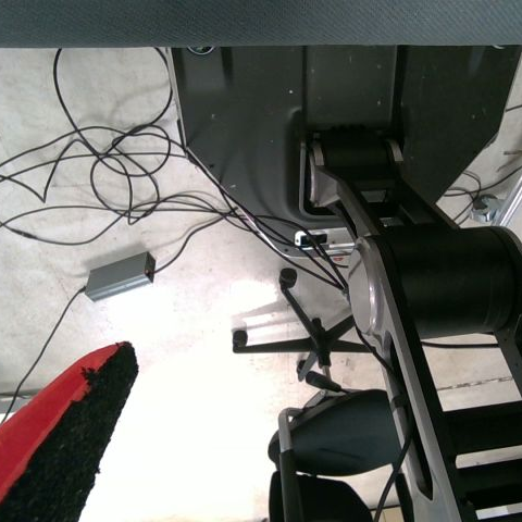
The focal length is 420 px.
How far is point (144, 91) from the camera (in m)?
0.975
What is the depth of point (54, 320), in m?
1.466
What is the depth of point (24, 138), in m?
1.006
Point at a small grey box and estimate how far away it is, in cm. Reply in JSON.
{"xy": [119, 275], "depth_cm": 129.3}
